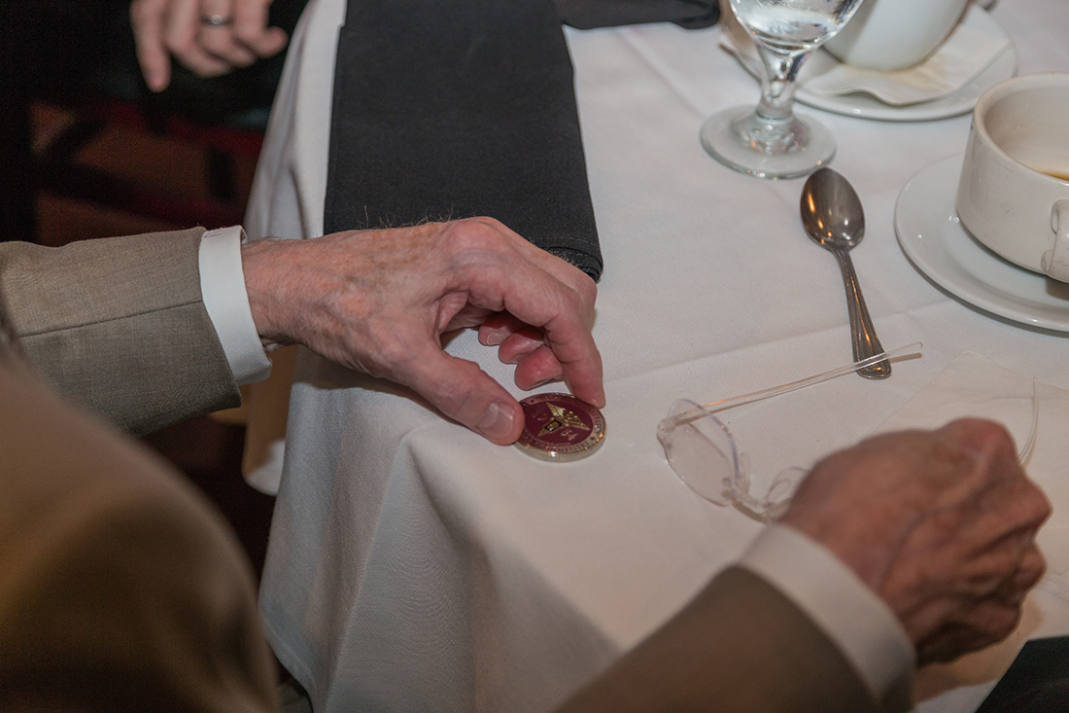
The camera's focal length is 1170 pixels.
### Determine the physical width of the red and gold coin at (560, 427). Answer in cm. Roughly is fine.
About 4 centimetres.

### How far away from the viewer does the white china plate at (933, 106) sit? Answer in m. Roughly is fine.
About 0.74 metres.

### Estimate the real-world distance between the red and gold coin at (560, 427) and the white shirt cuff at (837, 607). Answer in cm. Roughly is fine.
About 15 centimetres.

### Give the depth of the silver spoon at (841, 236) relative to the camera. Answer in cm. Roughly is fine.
About 64 centimetres.

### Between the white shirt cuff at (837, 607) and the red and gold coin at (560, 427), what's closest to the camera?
The white shirt cuff.

